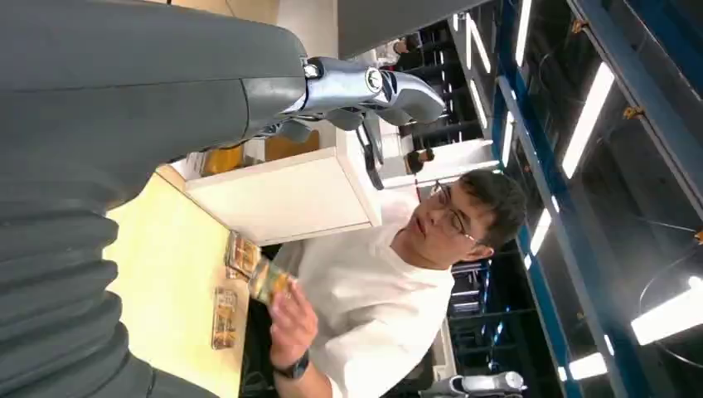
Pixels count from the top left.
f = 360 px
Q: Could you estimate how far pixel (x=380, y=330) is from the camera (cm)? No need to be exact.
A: 67 cm
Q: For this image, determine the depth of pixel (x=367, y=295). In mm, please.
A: 730 mm
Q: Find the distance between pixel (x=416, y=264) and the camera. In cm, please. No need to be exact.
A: 75 cm
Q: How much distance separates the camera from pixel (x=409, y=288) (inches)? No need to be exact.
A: 29 in
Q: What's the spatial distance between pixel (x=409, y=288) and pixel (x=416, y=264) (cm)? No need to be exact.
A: 5 cm
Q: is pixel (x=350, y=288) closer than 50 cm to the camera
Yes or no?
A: no
